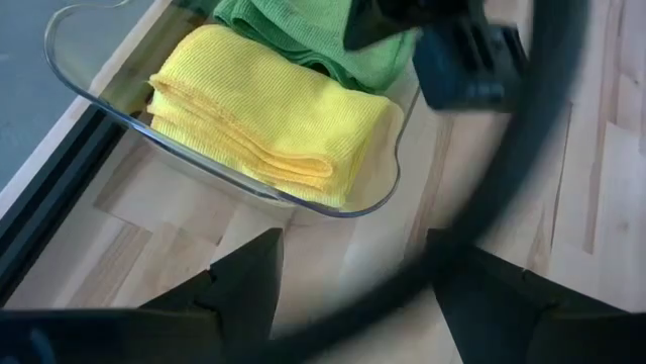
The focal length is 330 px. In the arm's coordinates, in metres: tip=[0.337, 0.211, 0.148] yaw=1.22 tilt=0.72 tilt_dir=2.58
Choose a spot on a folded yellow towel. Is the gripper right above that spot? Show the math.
Folded yellow towel: at (268, 115)
Where the gripper would land: (307, 276)
Offset right in the image: about -0.034 m
Offset up in the image: about 0.098 m
Image right, in the arm's axes = (cos(yaw), sin(yaw)) = (cos(1.22), sin(1.22)) = (0.344, 0.939)
Image up, in the arm's axes = (-sin(yaw), cos(yaw)) = (-0.939, 0.344)
Move = offset right * image right + offset up * image up = -0.034 * (0.344, 0.939) + 0.098 * (-0.939, 0.344) = (-0.104, 0.002) m
Target = tip + move = (0.337, 0.211) + (-0.104, 0.002) = (0.233, 0.213) m
Length of the move = sqrt((-0.104)^2 + 0.002^2) = 0.104 m
Lined up (within 0.02 m)? 0.104 >= 0.02, so no
